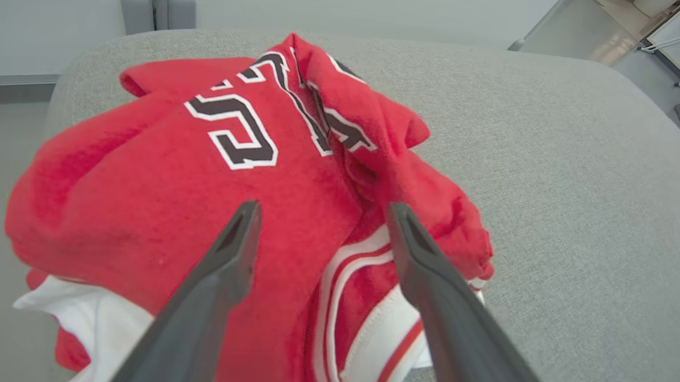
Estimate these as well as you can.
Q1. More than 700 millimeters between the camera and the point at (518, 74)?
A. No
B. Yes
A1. A

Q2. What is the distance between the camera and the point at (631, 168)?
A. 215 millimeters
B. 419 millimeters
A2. B

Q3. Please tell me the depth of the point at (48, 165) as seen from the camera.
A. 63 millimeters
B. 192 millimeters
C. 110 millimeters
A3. C

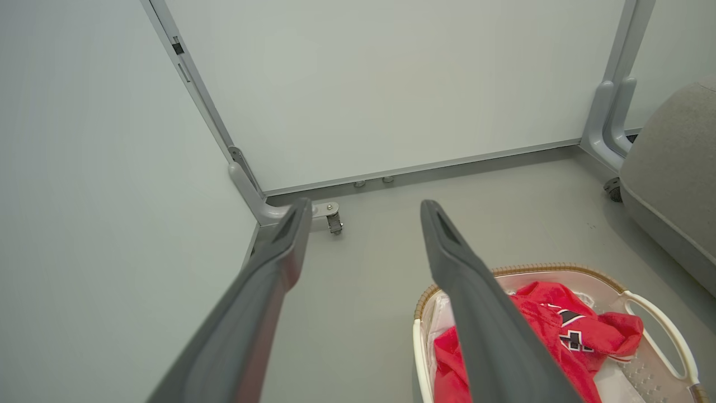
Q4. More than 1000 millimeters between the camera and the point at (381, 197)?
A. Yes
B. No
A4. B

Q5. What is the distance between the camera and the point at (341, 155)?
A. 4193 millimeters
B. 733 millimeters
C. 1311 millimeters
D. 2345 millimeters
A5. B

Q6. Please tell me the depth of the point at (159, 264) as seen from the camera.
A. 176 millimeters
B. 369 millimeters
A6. B

